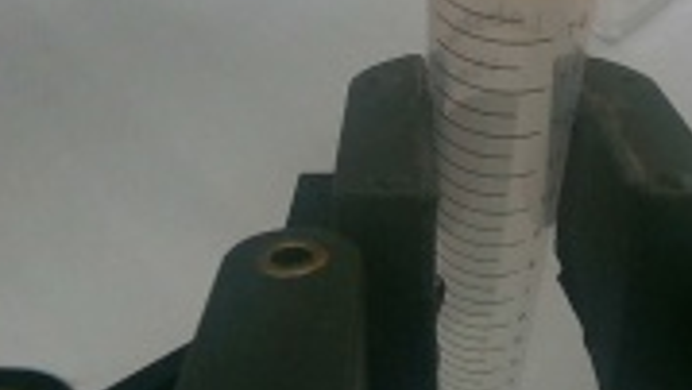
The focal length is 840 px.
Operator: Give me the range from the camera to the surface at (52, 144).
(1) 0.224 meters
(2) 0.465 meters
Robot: (1)
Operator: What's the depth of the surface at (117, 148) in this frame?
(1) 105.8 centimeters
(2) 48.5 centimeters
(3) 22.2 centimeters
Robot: (3)
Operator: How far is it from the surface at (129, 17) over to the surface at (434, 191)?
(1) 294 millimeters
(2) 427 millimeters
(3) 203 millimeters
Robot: (3)
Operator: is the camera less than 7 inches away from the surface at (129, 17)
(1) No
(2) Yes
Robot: (1)
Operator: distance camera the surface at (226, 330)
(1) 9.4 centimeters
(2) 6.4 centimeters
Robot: (2)
